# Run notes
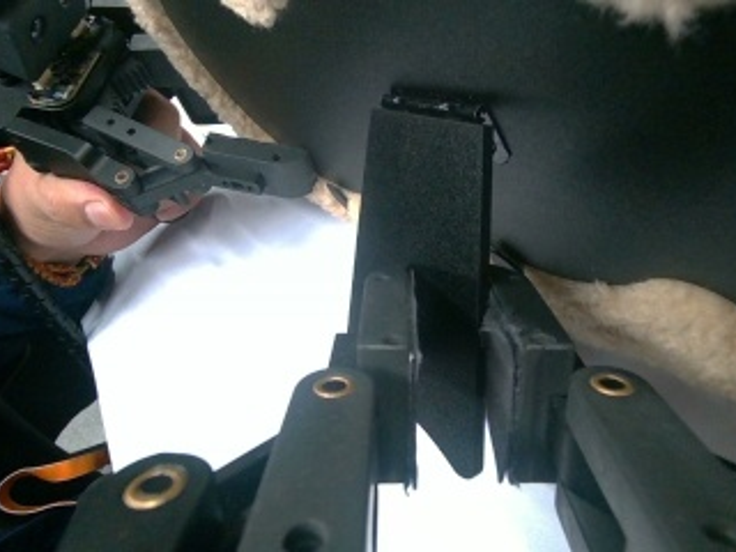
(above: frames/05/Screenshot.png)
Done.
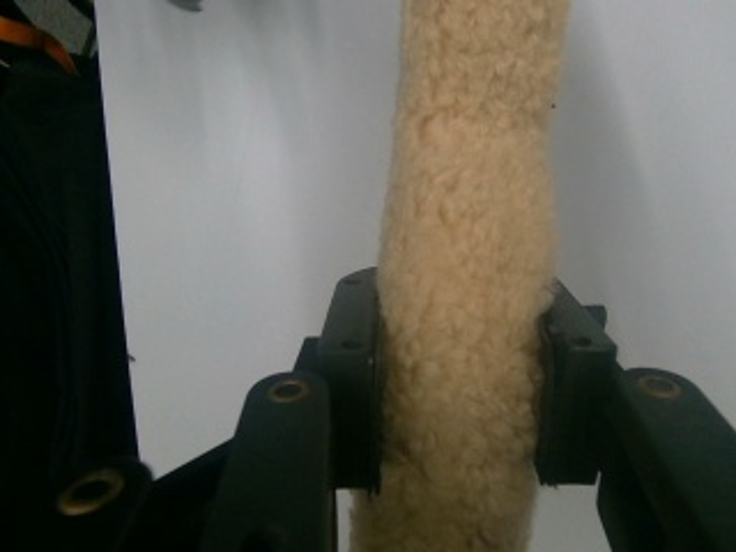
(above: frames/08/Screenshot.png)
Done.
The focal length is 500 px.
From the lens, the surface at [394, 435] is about 0.09 m away.
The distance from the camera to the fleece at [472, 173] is 0.08 m.
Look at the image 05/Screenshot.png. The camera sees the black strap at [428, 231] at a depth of 0.09 m.
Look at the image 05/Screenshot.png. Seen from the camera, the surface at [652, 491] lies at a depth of 0.05 m.
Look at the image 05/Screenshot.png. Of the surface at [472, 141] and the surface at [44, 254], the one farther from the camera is the surface at [44, 254].
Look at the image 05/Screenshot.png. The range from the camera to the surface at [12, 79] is 0.20 m.
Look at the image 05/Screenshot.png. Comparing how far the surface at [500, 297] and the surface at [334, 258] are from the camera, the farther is the surface at [334, 258].
